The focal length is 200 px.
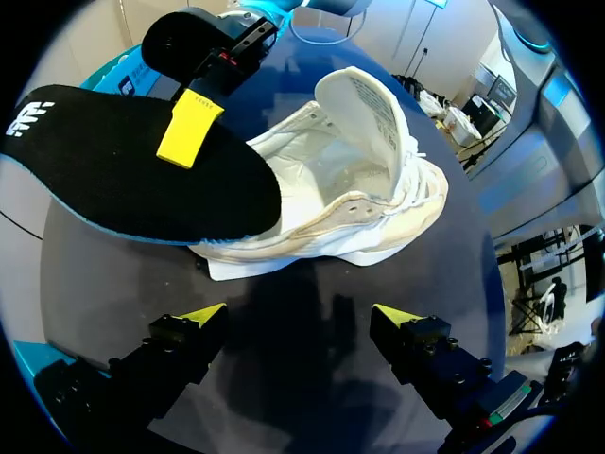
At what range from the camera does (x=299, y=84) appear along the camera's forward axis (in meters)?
0.309

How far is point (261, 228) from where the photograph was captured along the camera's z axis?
0.115 m

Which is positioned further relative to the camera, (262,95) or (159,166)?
(262,95)

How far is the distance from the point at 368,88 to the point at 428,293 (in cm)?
22.5

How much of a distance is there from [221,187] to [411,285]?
216mm

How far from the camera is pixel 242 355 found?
0.163 meters

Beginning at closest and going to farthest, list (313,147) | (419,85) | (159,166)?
(159,166) → (313,147) → (419,85)

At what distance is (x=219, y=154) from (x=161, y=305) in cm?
17.7

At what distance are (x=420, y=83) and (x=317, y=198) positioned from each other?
8.050 feet

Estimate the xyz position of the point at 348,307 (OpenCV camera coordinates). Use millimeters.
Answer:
(48, 77, 188)

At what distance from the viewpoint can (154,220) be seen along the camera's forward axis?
74 mm

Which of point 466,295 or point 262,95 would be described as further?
point 262,95

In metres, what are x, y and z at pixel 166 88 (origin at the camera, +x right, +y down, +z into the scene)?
(-0.319, -0.340, 0.301)

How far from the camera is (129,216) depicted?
0.211 feet

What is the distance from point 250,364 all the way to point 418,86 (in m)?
2.482

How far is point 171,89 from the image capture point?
11.75 inches

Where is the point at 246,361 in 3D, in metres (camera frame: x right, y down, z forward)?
(-0.054, 0.128, 0.161)

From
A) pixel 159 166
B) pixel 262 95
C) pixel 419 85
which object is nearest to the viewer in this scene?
pixel 159 166

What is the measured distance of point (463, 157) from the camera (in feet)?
4.652

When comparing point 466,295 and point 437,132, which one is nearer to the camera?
point 466,295

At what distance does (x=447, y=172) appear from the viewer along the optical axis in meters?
0.268

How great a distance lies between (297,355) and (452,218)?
10.99 inches

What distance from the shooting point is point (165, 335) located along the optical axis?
0.183 feet
